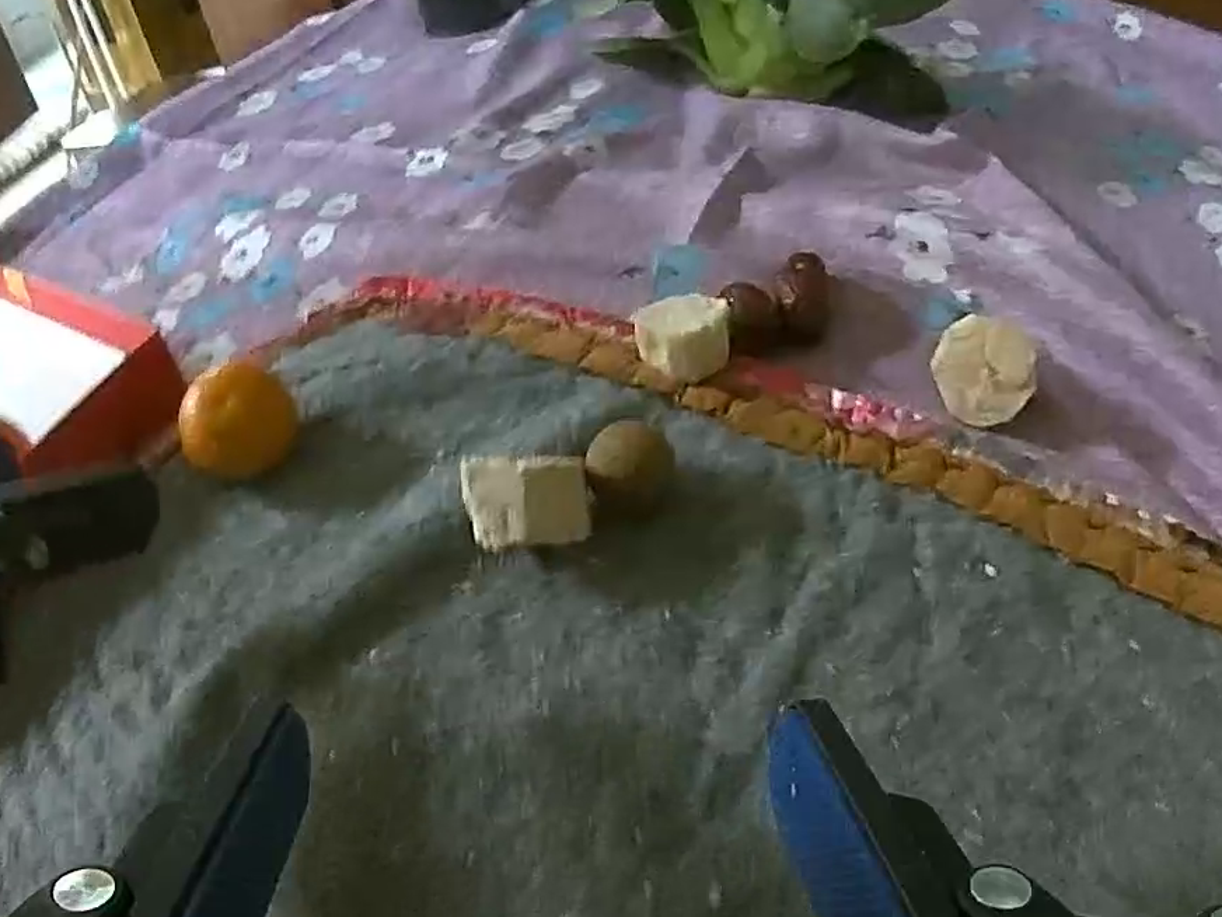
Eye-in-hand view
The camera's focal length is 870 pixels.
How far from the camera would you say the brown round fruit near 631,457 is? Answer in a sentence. The brown round fruit near 631,457 appears at a camera distance of 19.1 cm.
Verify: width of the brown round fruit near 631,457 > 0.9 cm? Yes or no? yes
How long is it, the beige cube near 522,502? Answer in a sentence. The physical length of the beige cube near 522,502 comes to roughly 2.7 cm.
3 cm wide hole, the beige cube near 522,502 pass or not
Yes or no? yes
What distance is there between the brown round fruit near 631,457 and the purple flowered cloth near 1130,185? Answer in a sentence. A straight line from the brown round fruit near 631,457 to the purple flowered cloth near 1130,185 would be 26.4 cm long.
